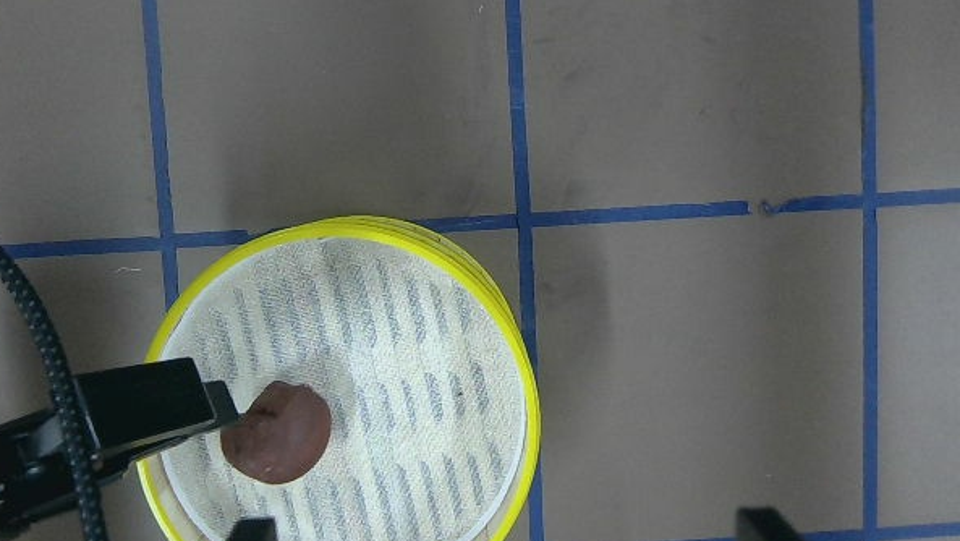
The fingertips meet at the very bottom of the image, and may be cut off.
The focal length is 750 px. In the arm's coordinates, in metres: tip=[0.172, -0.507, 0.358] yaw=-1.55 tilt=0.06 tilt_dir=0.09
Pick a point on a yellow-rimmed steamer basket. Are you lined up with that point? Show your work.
Yellow-rimmed steamer basket: pixel (368, 310)
Where the gripper would land: (470, 342)
Error right in the picture ≈ -0.060 m
Error up in the picture ≈ 0.018 m
Picture right, in the arm's axes = (cos(yaw), sin(yaw)) = (cos(-1.55), sin(-1.55)) = (0.021, -1.000)
Picture up, in the arm's axes = (-sin(yaw), cos(yaw)) = (1.000, 0.021)
Move = error right * picture right + error up * picture up = -0.060 * (0.021, -1.000) + 0.018 * (1.000, 0.021) = (0.017, 0.060) m
Goal = tip + move = (0.172, -0.507) + (0.017, 0.060) = (0.189, -0.447) m
Length of the move = sqrt(0.017^2 + 0.060^2) = 0.062 m
Lined up (within 0.02 m)? 0.062 >= 0.02, so no
